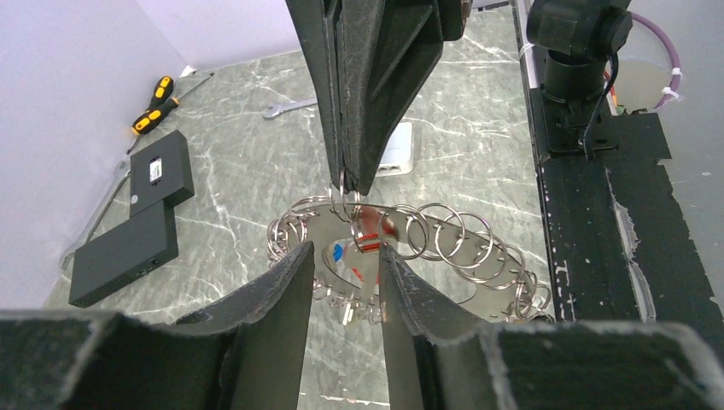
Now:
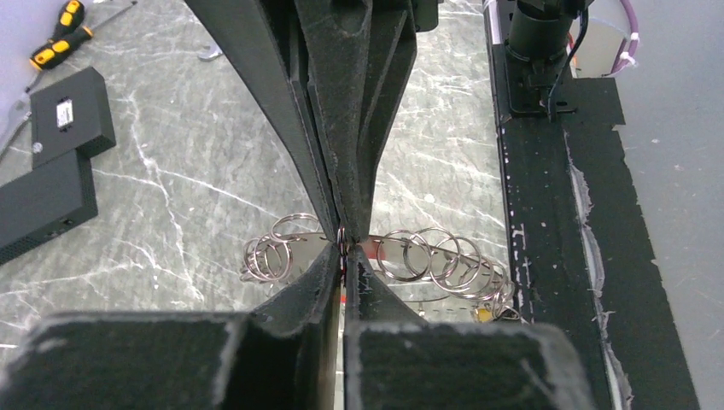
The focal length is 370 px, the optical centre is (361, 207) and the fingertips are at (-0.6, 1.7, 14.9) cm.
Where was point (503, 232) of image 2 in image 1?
[545, 269]
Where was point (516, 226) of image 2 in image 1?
[559, 263]
